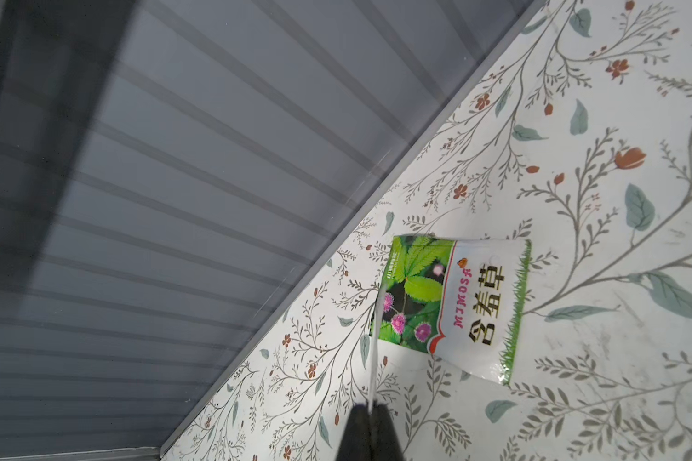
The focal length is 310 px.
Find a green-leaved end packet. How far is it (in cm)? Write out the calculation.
Pixel: (455, 284)
Opposite edges: (441, 357), (461, 240)
Apparent span = sqrt((461 - 441)^2 + (357 - 240)^2) = 119 px
Actual span ≈ 10.1 cm
Distance = focal length * actual span / apparent span = 310 * 10.1 / 119 = 26.3 cm
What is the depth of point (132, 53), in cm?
26.7
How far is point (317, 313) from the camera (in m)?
0.41
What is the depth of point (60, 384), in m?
0.47
